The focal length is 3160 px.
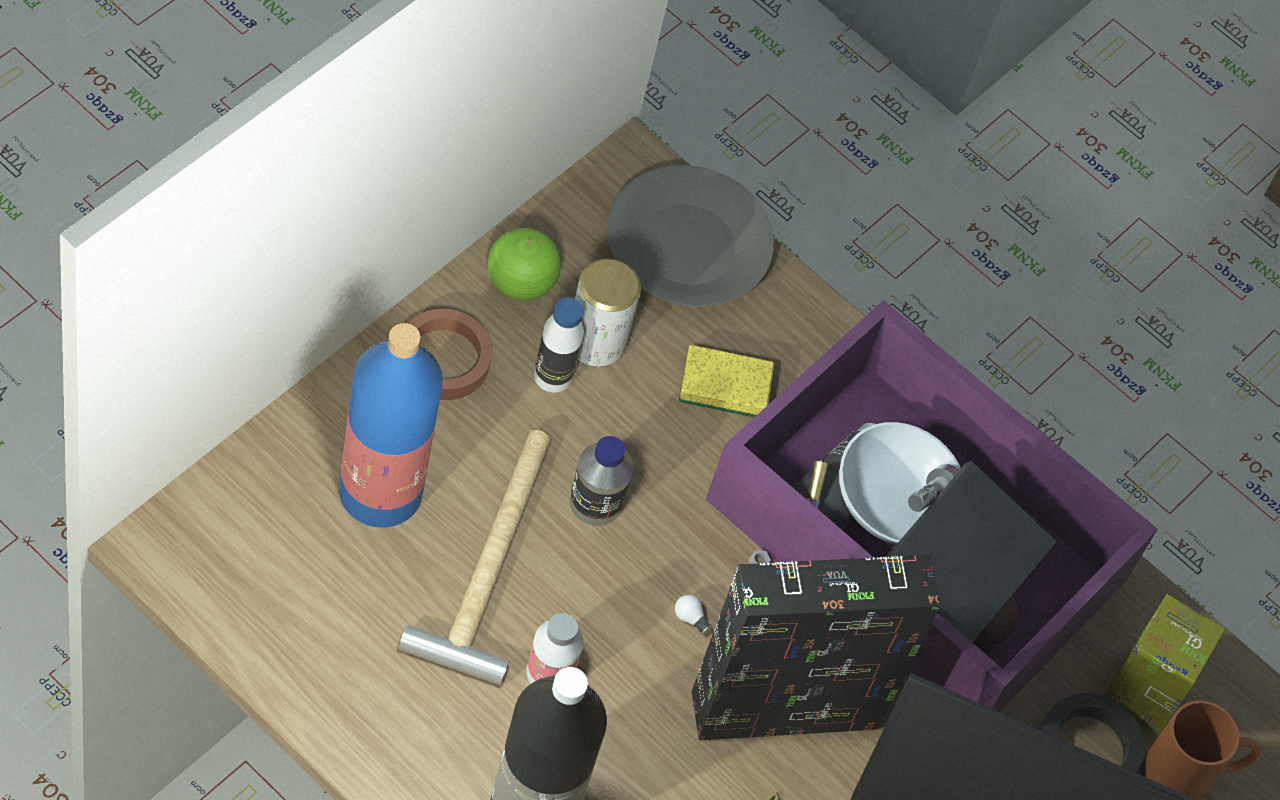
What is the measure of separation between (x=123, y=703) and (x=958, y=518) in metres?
1.03

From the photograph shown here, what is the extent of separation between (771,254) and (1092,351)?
1.13 metres

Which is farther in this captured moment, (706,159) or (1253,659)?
(706,159)

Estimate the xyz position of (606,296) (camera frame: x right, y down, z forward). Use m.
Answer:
(-0.035, -0.109, 3.324)

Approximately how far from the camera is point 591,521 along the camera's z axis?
3.32 m

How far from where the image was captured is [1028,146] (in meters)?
4.68

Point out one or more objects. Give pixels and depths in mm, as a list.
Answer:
- box [975, 548]: 3248 mm

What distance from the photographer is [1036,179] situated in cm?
465.1

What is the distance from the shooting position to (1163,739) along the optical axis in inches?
125.99

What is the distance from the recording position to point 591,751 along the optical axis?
9.632ft

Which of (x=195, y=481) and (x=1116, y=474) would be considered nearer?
(x=195, y=481)

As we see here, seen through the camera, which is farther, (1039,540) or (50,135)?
(50,135)

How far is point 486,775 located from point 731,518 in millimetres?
398

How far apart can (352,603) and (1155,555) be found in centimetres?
150.5

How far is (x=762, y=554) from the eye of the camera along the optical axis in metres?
3.33

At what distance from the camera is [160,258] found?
9.445ft

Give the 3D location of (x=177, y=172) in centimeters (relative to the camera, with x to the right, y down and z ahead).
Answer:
(-40.8, -20.1, 278.6)

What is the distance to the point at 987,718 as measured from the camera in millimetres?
3051
